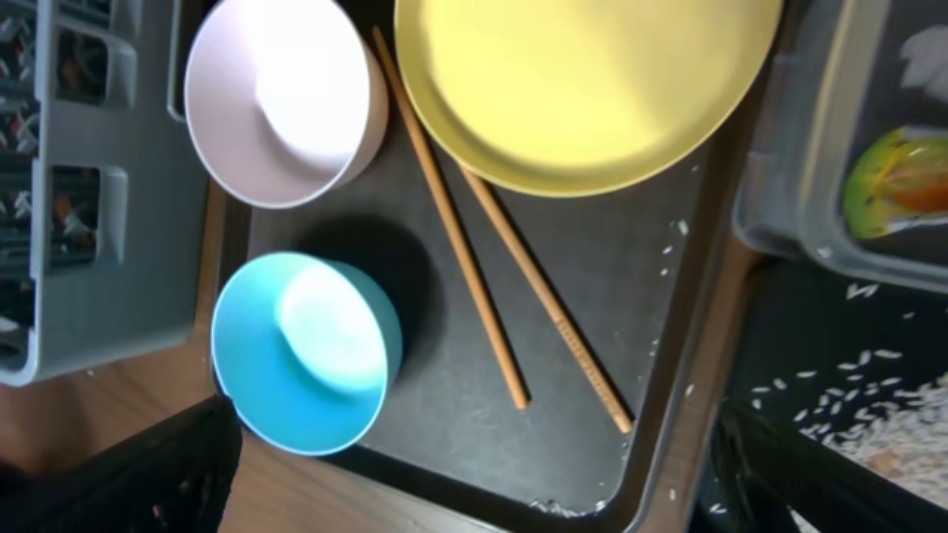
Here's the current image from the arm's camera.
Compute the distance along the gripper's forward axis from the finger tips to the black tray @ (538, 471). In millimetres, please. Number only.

140

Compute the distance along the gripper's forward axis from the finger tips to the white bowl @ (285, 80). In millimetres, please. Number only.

251

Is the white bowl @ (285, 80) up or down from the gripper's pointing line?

up

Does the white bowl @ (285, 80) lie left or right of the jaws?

left

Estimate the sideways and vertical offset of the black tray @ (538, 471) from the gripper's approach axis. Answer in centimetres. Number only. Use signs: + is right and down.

[4.1, 16.3]

